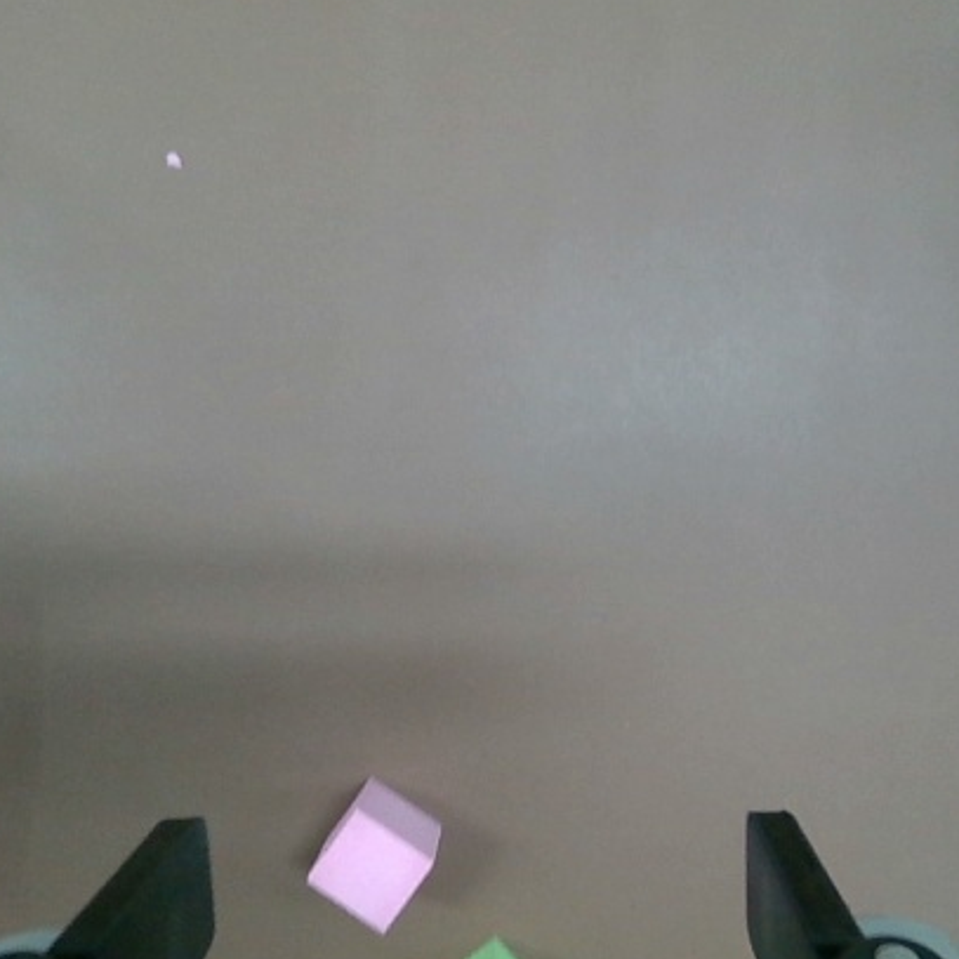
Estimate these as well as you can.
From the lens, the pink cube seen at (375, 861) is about 599 millimeters away.
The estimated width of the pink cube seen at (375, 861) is 65 millimeters.
